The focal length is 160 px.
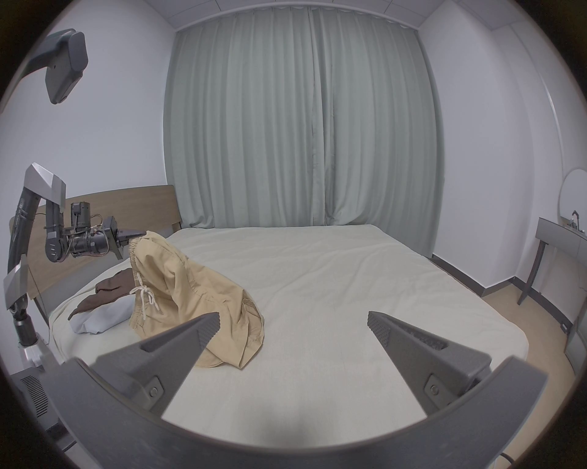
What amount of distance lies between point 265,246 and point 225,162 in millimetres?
925

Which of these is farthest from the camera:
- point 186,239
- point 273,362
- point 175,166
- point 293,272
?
point 175,166

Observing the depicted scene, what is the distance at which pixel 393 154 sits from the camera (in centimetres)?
121.4

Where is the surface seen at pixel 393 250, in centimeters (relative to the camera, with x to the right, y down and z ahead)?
(61.2, 9.9, 87.2)

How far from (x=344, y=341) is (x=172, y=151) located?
191.4 cm

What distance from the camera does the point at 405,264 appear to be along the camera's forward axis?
698 mm

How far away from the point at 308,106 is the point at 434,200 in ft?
5.088

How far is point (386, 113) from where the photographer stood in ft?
3.589

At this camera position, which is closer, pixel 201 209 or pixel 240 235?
pixel 240 235

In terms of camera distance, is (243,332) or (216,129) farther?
(216,129)

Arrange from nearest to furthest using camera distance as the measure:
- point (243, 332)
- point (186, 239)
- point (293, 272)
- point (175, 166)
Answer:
point (243, 332), point (293, 272), point (186, 239), point (175, 166)

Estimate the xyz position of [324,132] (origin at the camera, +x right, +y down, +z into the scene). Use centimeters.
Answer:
(26.9, -87.0, 119.6)

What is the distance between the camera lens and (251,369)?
283 millimetres

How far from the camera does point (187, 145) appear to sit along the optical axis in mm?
1230

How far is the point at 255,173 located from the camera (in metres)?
1.350

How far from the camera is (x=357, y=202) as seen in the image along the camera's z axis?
4.512ft

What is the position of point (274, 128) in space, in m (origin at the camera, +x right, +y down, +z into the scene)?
(-0.166, -0.919, 1.214)

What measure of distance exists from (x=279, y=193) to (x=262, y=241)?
0.526m

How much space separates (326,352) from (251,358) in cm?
18.0

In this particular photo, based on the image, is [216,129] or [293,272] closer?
[293,272]

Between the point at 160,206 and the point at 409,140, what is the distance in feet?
7.893

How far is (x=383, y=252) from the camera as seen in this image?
857 millimetres

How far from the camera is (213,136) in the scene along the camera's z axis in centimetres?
123.3
